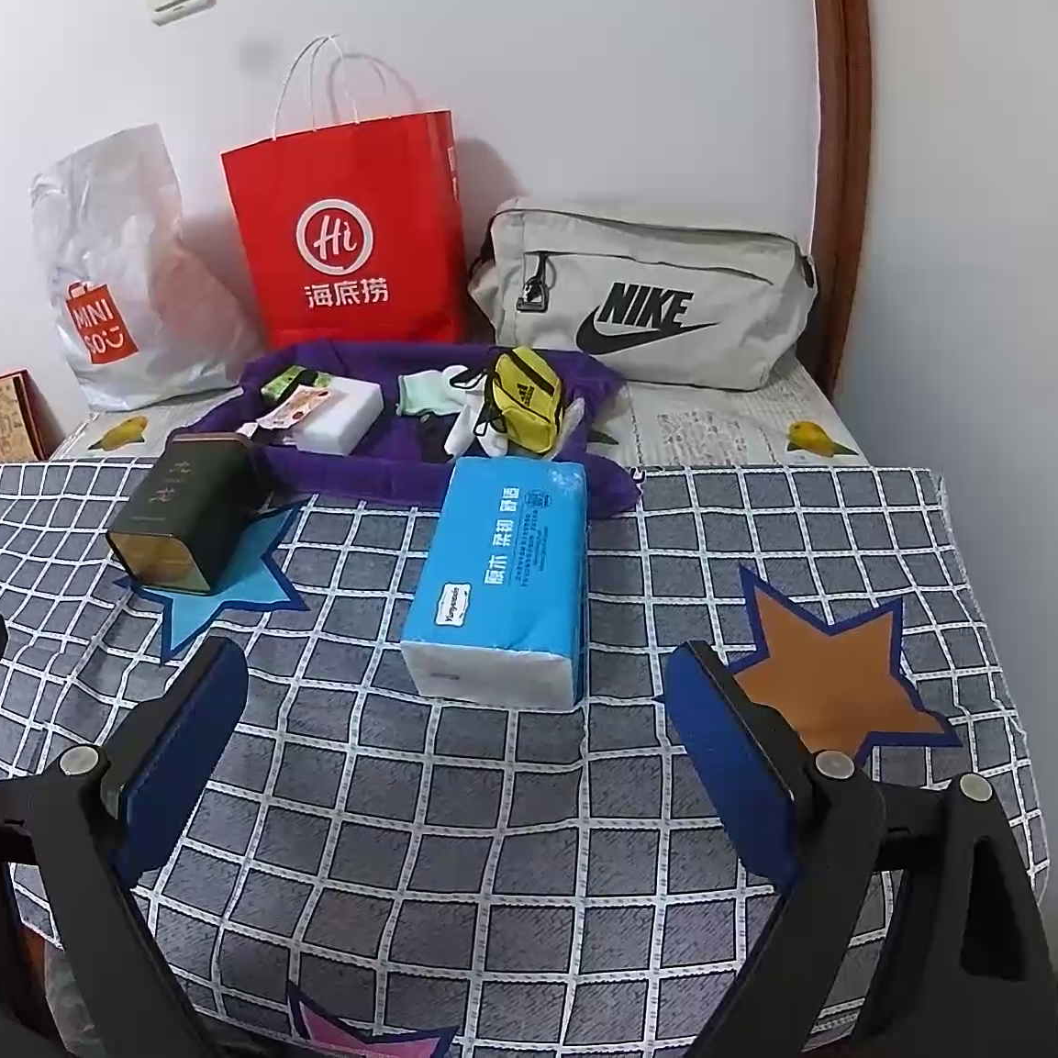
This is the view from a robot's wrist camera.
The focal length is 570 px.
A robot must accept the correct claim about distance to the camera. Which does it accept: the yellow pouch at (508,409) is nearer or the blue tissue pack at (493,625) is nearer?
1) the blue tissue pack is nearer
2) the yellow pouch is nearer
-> 1
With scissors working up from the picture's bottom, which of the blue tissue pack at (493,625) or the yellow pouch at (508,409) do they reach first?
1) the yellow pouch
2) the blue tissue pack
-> 2
